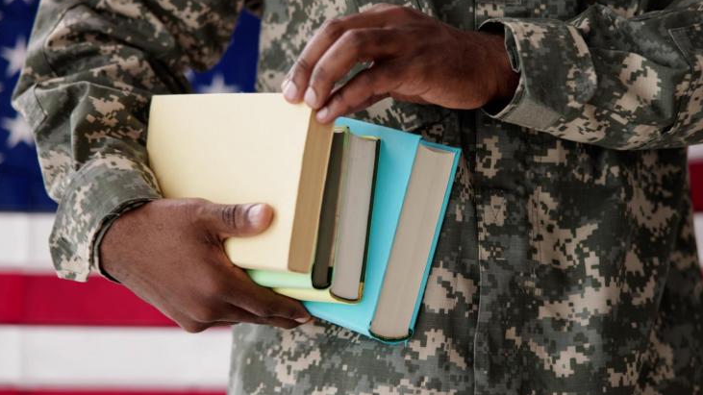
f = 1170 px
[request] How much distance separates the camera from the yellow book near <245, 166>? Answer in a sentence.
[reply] The yellow book near <245, 166> sits 100 centimetres from the camera.
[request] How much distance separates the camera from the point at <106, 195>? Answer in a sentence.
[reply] The point at <106, 195> sits 105 centimetres from the camera.
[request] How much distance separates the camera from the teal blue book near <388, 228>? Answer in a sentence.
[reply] The teal blue book near <388, 228> sits 101 centimetres from the camera.
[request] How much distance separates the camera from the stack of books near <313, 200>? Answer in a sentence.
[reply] The stack of books near <313, 200> sits 96 centimetres from the camera.
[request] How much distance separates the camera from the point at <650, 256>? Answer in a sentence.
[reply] The point at <650, 256> sits 116 centimetres from the camera.
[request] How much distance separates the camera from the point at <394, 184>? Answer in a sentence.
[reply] The point at <394, 184> sits 100 centimetres from the camera.
